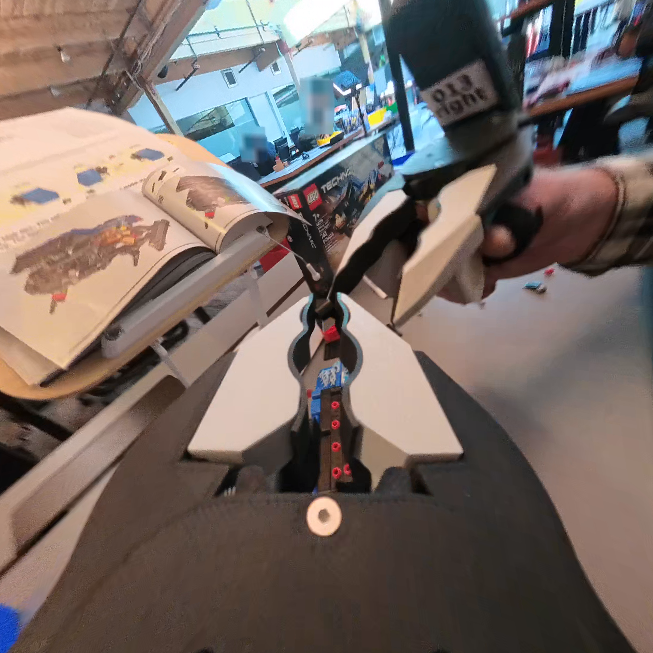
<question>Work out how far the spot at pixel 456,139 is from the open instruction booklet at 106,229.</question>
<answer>30.2 centimeters</answer>
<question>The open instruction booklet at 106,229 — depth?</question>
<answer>25.4 centimeters</answer>
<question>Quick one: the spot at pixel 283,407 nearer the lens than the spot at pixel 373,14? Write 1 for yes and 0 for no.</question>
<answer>1</answer>
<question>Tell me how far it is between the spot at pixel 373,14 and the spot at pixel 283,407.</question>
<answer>718.9 centimeters</answer>
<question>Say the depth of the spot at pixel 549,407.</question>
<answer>23.0 centimeters</answer>
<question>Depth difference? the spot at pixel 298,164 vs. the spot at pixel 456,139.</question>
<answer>215.0 centimeters</answer>
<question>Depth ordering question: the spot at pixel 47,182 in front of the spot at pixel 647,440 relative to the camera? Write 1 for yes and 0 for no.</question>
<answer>0</answer>
